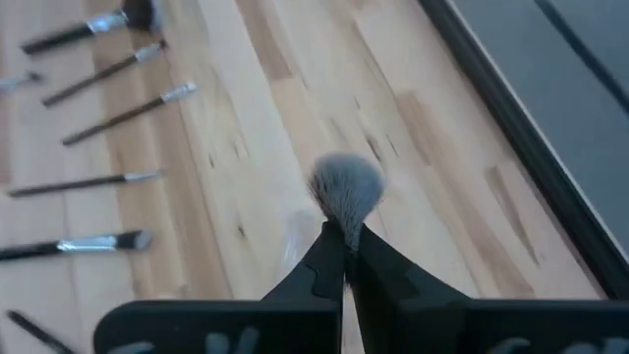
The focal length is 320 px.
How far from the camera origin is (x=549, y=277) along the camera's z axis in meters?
0.294

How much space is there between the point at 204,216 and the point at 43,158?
0.555 feet

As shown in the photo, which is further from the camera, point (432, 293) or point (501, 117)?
point (501, 117)

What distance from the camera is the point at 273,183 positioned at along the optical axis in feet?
1.019

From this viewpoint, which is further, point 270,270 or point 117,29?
point 117,29

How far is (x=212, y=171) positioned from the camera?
1.021ft

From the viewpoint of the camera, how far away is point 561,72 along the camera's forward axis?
4.745 ft

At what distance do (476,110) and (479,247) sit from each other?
154 mm

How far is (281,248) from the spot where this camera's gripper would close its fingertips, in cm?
19.0

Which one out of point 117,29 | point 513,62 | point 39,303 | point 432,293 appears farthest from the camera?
point 513,62

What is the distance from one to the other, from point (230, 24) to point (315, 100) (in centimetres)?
14.6

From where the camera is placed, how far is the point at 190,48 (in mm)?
362

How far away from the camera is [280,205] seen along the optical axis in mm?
303

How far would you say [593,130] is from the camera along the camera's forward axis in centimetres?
134.6

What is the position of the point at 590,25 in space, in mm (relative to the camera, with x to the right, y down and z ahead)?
(1349, -754, 1552)

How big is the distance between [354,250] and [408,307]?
0.105ft

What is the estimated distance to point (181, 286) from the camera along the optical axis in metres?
0.272

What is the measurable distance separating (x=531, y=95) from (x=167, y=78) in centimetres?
154.6

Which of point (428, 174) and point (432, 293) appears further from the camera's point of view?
point (428, 174)

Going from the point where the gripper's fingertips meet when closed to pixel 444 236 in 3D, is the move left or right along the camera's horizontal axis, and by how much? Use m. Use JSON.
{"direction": "right", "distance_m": 0.113}

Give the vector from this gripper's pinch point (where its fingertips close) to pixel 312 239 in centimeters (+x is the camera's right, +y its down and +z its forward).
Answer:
(-1.4, 3.7, 18.5)

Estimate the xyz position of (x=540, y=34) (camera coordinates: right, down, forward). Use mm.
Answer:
(1083, -693, 1521)

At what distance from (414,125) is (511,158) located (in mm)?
108

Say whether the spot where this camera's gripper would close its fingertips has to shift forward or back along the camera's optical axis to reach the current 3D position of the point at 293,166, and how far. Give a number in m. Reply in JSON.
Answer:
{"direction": "forward", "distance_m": 0.209}

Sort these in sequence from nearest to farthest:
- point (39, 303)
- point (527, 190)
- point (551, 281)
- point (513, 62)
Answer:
1. point (39, 303)
2. point (551, 281)
3. point (527, 190)
4. point (513, 62)

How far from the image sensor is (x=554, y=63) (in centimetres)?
146.1

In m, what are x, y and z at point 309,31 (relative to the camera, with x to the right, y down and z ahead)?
(-0.007, -0.177, 0.382)
